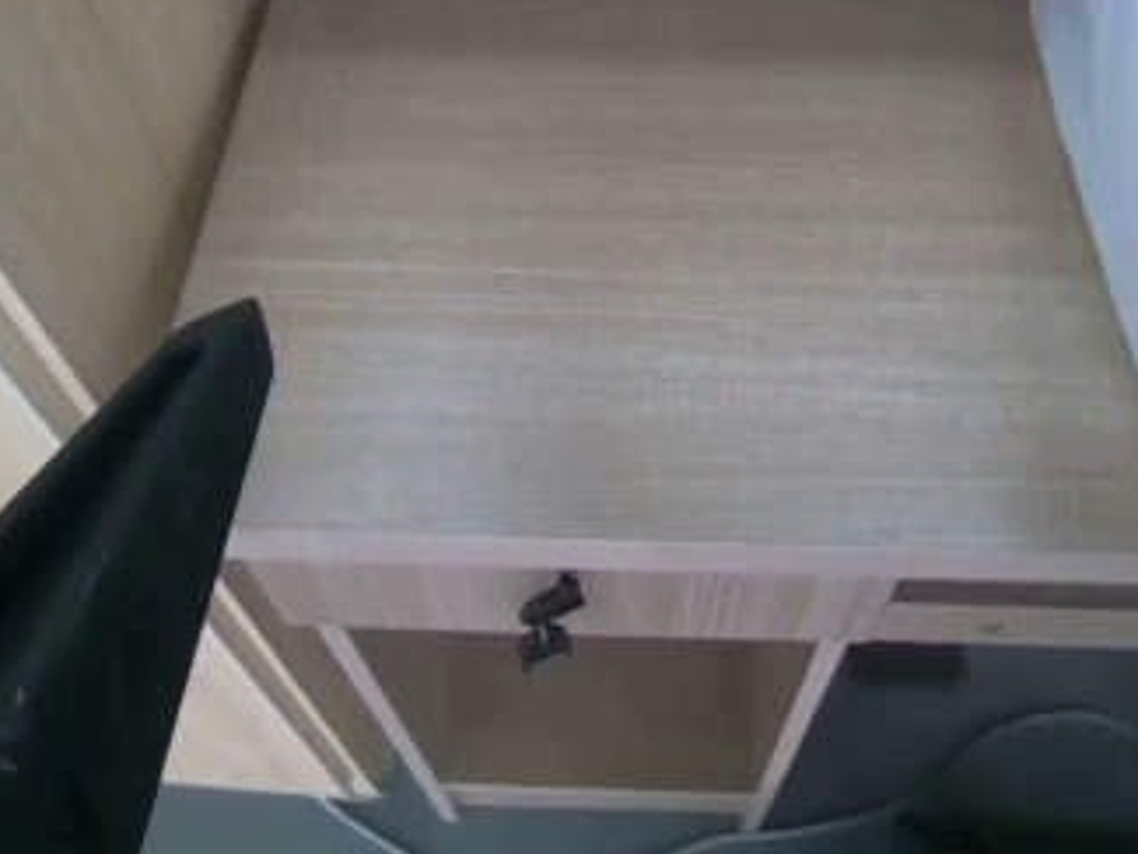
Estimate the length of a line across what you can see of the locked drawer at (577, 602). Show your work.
True span ≈ 28.0 cm
Endpoints: (267, 593), (879, 611)
Span in the image = sqrt((879 - 267)^2 + (611 - 593)^2) = 612 px
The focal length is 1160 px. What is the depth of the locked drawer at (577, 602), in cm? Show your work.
Depth = focal length * true span / span in the image = 1160 * 28.0 / 612 = 53.1 cm
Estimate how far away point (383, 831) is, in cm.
103.0
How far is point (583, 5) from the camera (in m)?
0.591
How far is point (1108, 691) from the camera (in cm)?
110.3
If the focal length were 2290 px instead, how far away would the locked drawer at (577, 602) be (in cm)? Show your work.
Depth = focal length * true span / span in the image = 2290 * 28.0 / 612 = 104.8 cm
